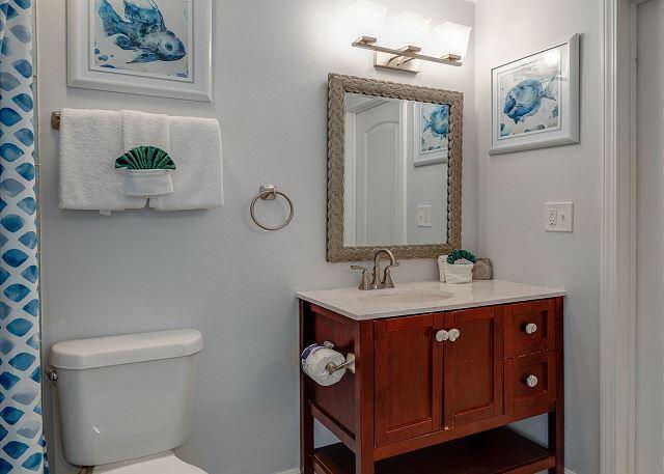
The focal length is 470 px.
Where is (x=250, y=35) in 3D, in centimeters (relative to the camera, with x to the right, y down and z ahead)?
(-32, -79, 187)

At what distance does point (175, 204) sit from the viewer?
5.44 ft

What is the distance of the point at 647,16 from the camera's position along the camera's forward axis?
1715 mm

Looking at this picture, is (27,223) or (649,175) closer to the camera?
(27,223)

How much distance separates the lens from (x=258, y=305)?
75.2 inches

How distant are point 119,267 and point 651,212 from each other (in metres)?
1.92

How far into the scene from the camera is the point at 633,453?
5.87 ft

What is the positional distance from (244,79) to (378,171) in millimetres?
687

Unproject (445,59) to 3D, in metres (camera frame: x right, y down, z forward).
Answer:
(0.52, -0.81, 2.18)

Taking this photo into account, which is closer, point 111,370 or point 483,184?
point 111,370

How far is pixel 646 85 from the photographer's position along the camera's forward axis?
67.7 inches

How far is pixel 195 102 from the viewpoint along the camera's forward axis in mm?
1772

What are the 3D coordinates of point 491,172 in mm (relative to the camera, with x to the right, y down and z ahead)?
(776, -313, 2312)

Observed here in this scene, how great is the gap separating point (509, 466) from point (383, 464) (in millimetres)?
498

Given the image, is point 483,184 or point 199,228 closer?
point 199,228

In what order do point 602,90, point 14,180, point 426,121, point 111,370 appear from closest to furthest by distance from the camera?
point 14,180 → point 111,370 → point 602,90 → point 426,121

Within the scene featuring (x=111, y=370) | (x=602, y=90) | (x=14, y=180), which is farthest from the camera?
(x=602, y=90)

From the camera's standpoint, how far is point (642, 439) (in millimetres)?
1774

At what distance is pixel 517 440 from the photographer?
2.09 m

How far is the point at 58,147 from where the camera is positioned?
156cm

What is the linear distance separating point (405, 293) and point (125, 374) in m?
1.10

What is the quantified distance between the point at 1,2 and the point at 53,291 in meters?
0.92

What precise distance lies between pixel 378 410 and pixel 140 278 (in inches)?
37.5
